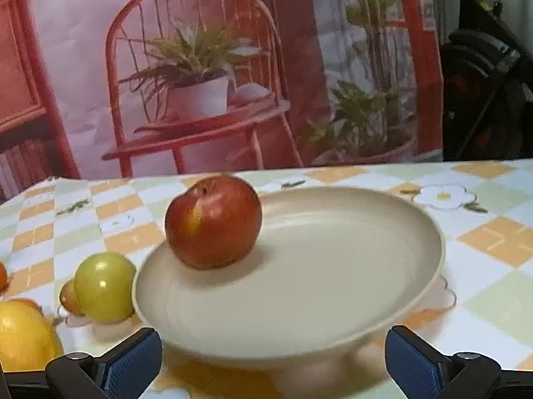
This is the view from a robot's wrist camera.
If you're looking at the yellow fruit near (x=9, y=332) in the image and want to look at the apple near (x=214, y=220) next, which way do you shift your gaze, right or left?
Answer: right
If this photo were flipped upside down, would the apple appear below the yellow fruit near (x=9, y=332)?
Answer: yes
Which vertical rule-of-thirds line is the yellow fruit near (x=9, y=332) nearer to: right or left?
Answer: left
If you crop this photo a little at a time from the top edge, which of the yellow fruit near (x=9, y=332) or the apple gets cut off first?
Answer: the apple
